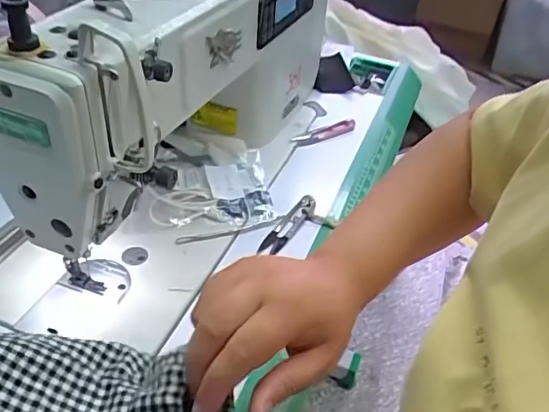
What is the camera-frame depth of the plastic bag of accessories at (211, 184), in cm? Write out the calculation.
Opposite edges: (148, 188), (265, 188)
Actual size parallel to the image plane ≈ 13.0 cm
Size in pixels = 265 - 148 = 117 px
Focal length ≈ 530 px
Depth = focal length × actual size / size in pixels = 530 × 13.0 / 117 = 58.9 cm
